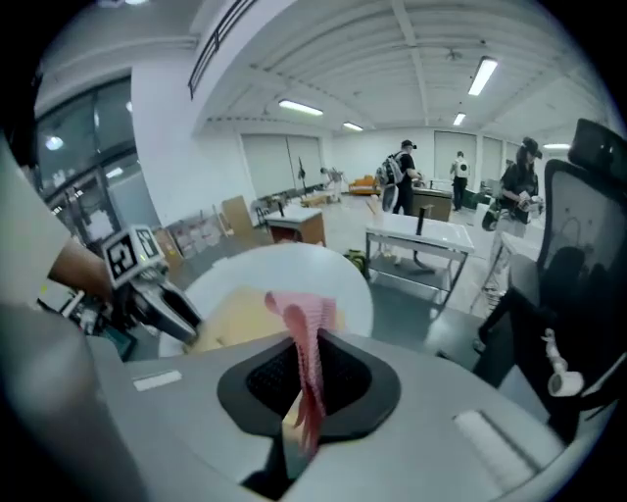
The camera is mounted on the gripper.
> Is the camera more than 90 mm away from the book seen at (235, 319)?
Yes.
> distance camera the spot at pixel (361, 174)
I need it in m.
5.824 m.
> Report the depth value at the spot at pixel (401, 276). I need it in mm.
1093 mm.
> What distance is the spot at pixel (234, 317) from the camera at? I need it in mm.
211 mm.
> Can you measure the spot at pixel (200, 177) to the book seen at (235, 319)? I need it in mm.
3990 mm.
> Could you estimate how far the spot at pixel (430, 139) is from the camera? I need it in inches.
140.6 in.
